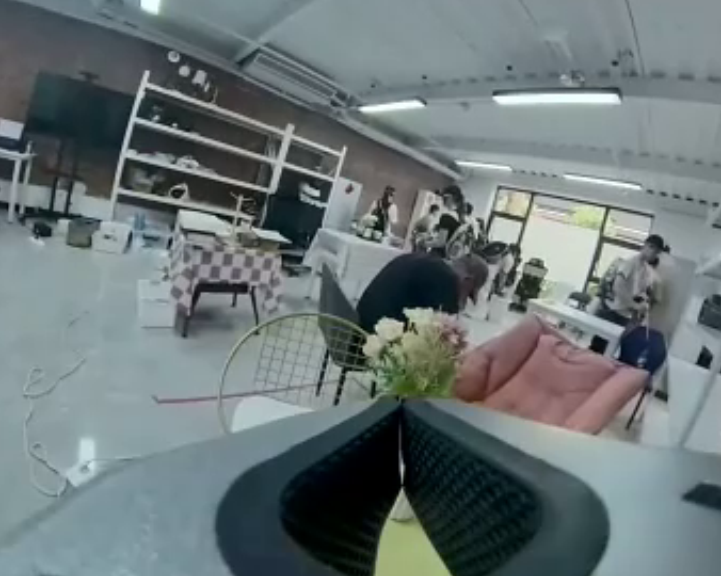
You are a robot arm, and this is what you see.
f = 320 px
(1) what depth is the surface at 180,22 at
I need it in m.
Solution: 2.98
(2) Less than 1 m from the camera: is that where the surface at 201,342 is?
Solution: No
(3) Where along the depth axis is the surface at 297,50, counting from the camera? I need it in m.
Solution: 3.50
(4) How much more remote from the camera is the surface at 165,103 than the surface at 493,67? I need it in m.
Solution: 0.87
(5) I need the actual distance from the surface at 165,103 to the surface at 297,50, not the on-screen one. I need it in m.
Solution: 1.87
(6) Where along the depth axis is the surface at 536,169, counting from the camera? I need it in m.
Solution: 4.06
(7) How far away does the surface at 220,350 sit from the point where this was shot? I need it in m.
Solution: 2.17
(8) I'm wondering how far the surface at 180,22 is from the surface at 536,169. I need it in m.
Solution: 5.28
